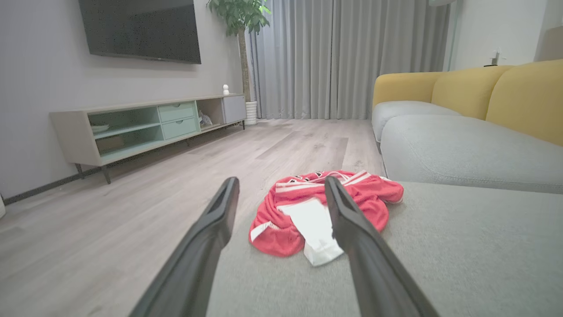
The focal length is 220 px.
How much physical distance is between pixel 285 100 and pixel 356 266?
4.083 metres

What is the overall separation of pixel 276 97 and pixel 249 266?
3978 millimetres

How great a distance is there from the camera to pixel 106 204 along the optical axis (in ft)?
4.001

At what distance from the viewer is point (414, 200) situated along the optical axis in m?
0.372

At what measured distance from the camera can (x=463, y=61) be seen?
7.739ft

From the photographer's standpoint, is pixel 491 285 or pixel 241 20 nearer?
pixel 491 285

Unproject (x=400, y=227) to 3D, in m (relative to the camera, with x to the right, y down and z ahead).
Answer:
(0.170, 0.086, 0.305)

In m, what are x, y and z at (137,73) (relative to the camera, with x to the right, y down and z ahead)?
(-1.314, -0.860, 1.909)

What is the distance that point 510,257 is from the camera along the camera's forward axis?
0.770 ft

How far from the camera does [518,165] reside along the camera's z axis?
0.555 m

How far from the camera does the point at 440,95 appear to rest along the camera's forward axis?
2.132 metres

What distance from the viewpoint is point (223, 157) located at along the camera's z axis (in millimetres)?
1933

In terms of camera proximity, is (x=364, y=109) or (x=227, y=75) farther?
(x=364, y=109)

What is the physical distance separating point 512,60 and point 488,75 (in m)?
0.492

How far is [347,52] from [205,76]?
7.298 ft

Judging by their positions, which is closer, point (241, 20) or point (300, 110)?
point (241, 20)

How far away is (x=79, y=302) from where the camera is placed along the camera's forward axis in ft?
2.040
